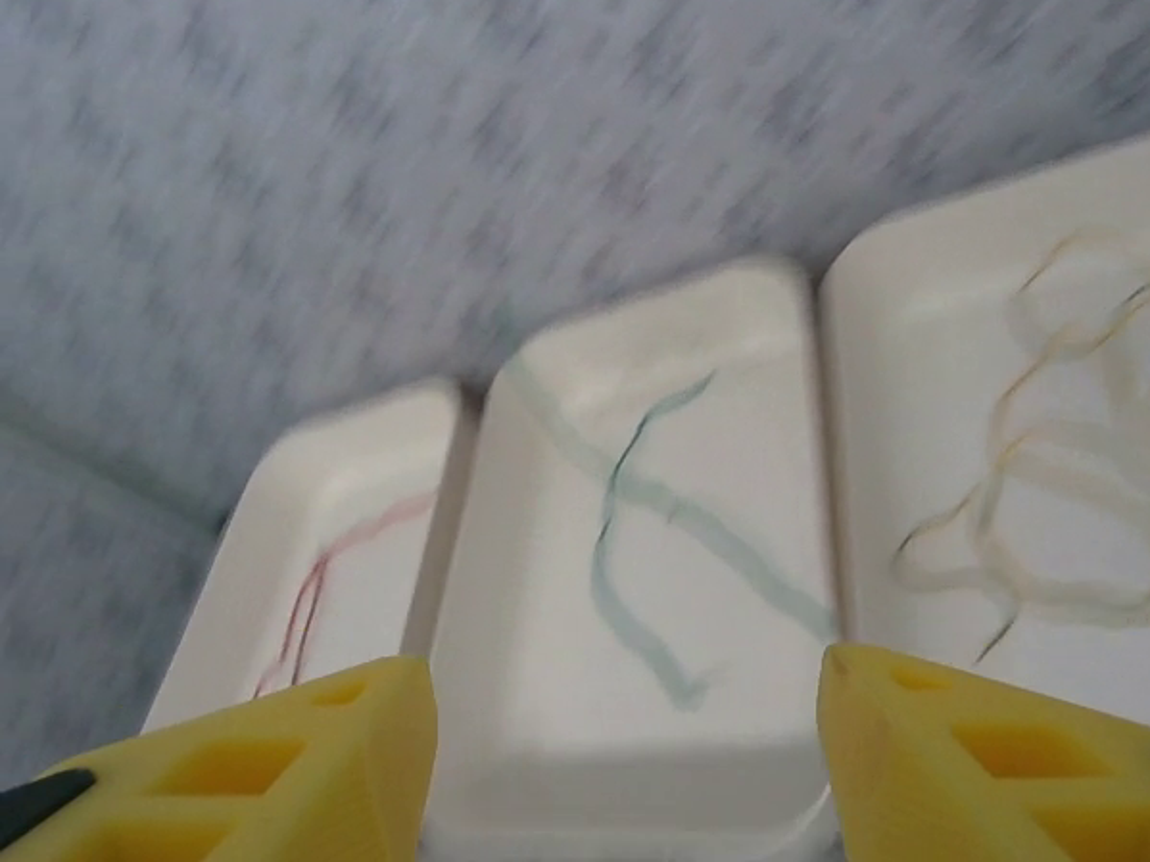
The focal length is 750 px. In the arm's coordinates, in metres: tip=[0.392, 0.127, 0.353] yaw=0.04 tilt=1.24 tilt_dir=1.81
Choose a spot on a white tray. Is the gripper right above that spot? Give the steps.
White tray: at (569, 755)
Going straight down, the gripper lands: below the picture
Error right in the picture ~ -0.225 m
Error up in the picture ~ 0.117 m
Picture right, in the arm's axes = (cos(yaw), sin(yaw)) = (cos(0.04), sin(0.04)) = (0.999, 0.040)
Picture up, in the arm's axes = (-sin(yaw), cos(yaw)) = (-0.040, 0.999)
Move = error right * picture right + error up * picture up = -0.225 * (0.999, 0.040) + 0.117 * (-0.040, 0.999) = (-0.229, 0.108) m
New position = tip + move = (0.392, 0.127) + (-0.229, 0.108) = (0.163, 0.235) m
Length of the move = sqrt((-0.229)**2 + 0.108**2) = 0.253 m
Lined up (within 0.02 m)? 0.253 >= 0.02, so no
